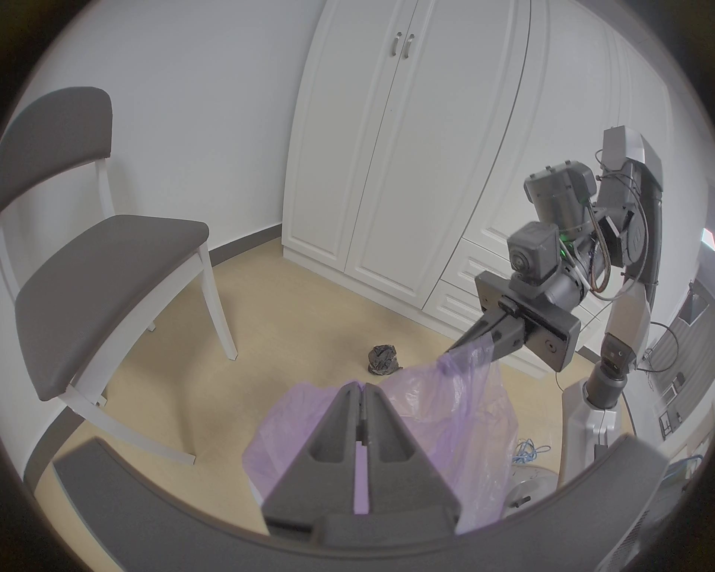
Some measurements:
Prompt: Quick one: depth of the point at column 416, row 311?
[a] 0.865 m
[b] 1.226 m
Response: a

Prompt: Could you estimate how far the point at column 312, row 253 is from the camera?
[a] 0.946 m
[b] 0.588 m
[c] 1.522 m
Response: a

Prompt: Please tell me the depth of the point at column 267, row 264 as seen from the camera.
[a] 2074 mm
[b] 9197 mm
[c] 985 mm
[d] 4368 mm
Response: c

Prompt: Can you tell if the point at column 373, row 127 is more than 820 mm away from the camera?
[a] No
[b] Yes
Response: a

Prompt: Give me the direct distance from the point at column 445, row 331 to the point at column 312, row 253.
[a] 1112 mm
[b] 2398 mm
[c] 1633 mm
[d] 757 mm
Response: d

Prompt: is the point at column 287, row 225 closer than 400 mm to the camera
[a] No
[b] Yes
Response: a

